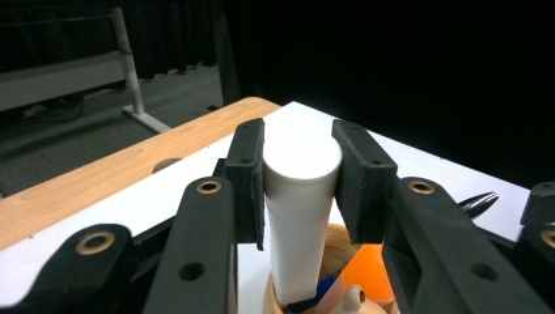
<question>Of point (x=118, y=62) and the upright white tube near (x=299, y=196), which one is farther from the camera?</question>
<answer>Point (x=118, y=62).</answer>
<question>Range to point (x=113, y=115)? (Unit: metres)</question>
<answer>Approximately 1.735 metres.</answer>
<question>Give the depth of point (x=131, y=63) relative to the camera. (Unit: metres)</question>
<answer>Approximately 1.515 metres.</answer>
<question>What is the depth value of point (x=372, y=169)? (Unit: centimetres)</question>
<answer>Approximately 7.0 centimetres.</answer>
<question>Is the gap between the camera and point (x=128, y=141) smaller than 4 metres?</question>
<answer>Yes.</answer>
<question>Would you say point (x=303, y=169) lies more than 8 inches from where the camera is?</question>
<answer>No.</answer>
